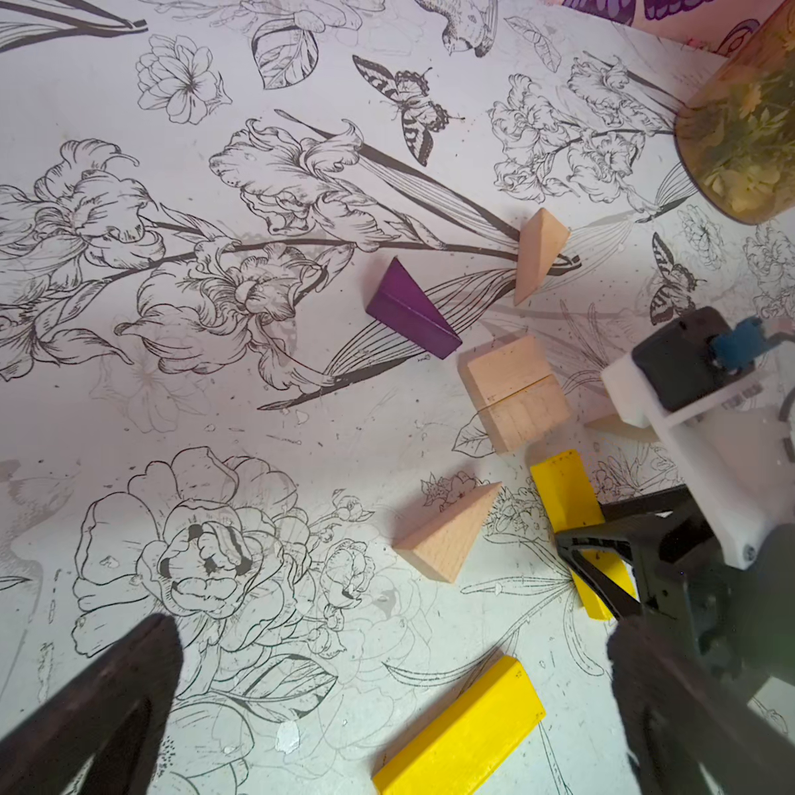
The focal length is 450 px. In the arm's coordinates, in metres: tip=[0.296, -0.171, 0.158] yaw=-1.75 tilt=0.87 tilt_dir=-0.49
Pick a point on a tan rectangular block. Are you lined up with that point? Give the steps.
Tan rectangular block: pixel (518, 421)
Spot straight below the gripper: (298, 596)
Offset right in the image ≈ 0.129 m
Offset up in the image ≈ 0.094 m
Image right, in the arm's axes = (cos(yaw), sin(yaw)) = (cos(-1.75), sin(-1.75)) = (-0.178, -0.984)
Image up, in the arm's axes = (-sin(yaw), cos(yaw)) = (0.984, -0.178)
Move = offset right · image right + offset up · image up = 0.129 · (-0.178, -0.984) + 0.094 · (0.984, -0.178) = (0.070, -0.144) m
New position = tip + move = (0.296, -0.171) + (0.070, -0.144) = (0.366, -0.315) m
Length of the move = √(0.070² + (-0.144)²) = 0.160 m
Lined up (within 0.02 m)? 0.160 ≥ 0.02, so no
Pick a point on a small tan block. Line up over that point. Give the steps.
Small tan block: pixel (434, 548)
Spot straight below the gripper: (298, 596)
Offset right in the image ≈ 0.062 m
Offset up in the image ≈ 0.021 m
Image right, in the arm's axes = (cos(yaw), sin(yaw)) = (cos(-1.75), sin(-1.75)) = (-0.178, -0.984)
Image up, in the arm's axes = (-sin(yaw), cos(yaw)) = (0.984, -0.178)
Move = offset right · image right + offset up · image up = 0.062 · (-0.178, -0.984) + 0.021 · (0.984, -0.178) = (0.010, -0.065) m
New position = tip + move = (0.296, -0.171) + (0.010, -0.065) = (0.306, -0.236) m
Length of the move = √(0.010² + (-0.065)²) = 0.066 m
Lined up before the move (within 0.02 m)? 0.066 ≥ 0.02, so no
